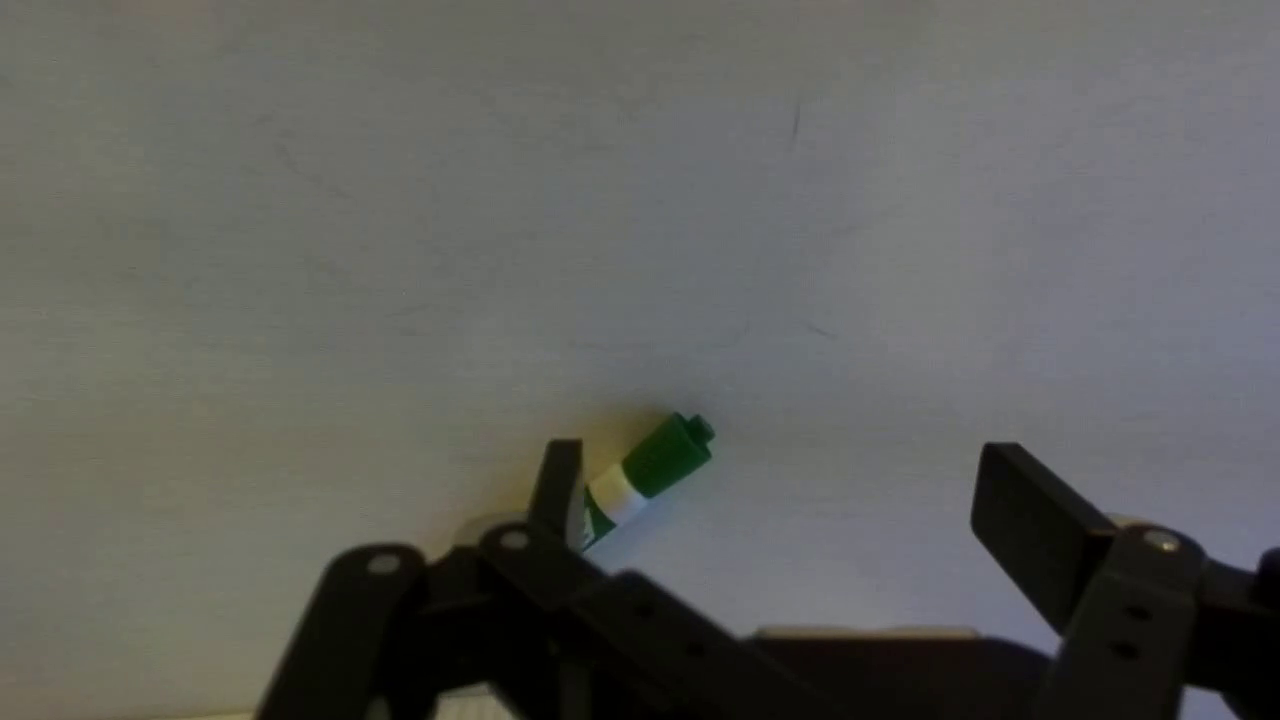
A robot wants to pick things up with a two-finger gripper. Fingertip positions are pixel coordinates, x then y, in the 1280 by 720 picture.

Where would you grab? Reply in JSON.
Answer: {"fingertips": [[602, 429], [681, 504]]}

